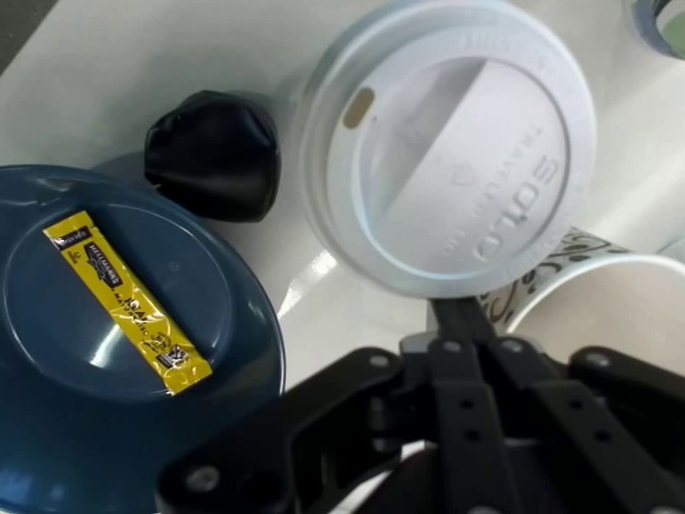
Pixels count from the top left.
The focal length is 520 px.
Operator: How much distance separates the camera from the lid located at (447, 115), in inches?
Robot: 5.4 inches.
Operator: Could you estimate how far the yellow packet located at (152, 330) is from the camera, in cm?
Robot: 27.0 centimetres.
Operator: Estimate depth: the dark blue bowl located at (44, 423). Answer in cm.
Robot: 26.9 centimetres.
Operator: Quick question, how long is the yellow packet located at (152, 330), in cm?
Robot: 10.6 centimetres.
